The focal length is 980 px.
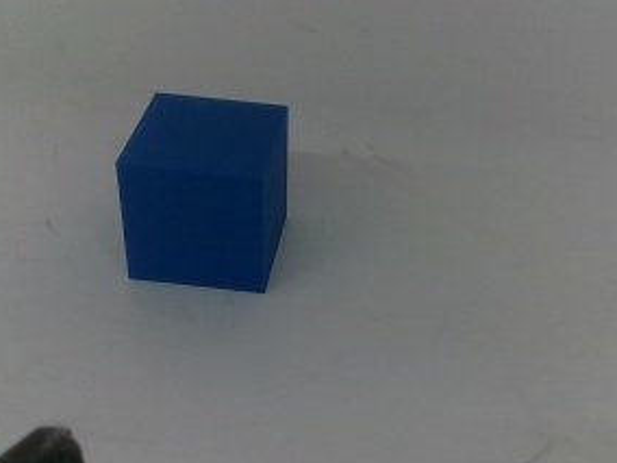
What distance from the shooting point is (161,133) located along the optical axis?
0.358 m

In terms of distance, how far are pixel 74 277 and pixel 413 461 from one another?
14.7 centimetres

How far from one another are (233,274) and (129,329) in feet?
0.140

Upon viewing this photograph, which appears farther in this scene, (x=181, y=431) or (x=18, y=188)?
(x=18, y=188)

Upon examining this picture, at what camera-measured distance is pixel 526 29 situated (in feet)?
1.877

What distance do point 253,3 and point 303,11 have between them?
30 mm

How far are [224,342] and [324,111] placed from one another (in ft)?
0.551

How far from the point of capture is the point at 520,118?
486 mm

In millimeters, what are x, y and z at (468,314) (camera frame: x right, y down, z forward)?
(60, 31, 366)

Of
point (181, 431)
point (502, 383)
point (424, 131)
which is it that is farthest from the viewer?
point (424, 131)

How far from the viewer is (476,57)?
21.15 inches

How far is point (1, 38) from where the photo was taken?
0.522m

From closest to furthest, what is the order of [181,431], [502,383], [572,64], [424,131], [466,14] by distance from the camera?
[181,431], [502,383], [424,131], [572,64], [466,14]

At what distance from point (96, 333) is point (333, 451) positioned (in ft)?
0.317

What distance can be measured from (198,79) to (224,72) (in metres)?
0.015

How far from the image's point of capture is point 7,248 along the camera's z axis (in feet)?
1.253

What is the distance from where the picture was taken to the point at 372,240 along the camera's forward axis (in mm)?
400

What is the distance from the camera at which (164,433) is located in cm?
31.3

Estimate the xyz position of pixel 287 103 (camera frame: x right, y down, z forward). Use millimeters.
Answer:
(-10, -63, 485)

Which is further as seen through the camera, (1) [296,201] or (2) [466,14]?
(2) [466,14]

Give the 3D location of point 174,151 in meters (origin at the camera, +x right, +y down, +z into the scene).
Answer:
(-0.047, -0.028, 0.349)

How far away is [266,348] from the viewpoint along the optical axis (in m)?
0.346

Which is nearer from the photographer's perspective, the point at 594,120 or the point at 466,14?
the point at 594,120
